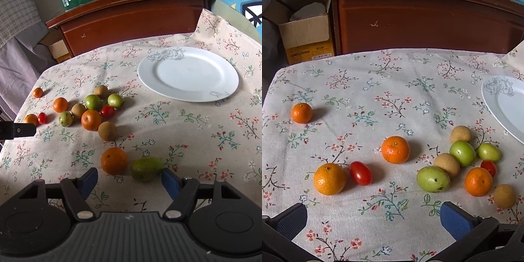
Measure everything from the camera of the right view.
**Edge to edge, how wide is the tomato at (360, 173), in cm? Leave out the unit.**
2.1

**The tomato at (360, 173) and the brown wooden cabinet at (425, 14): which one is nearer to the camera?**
tomato

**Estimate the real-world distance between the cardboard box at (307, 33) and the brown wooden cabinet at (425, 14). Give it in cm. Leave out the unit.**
28.5

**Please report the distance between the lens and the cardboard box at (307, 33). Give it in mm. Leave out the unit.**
435

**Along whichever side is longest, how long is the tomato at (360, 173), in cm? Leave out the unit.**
3.0

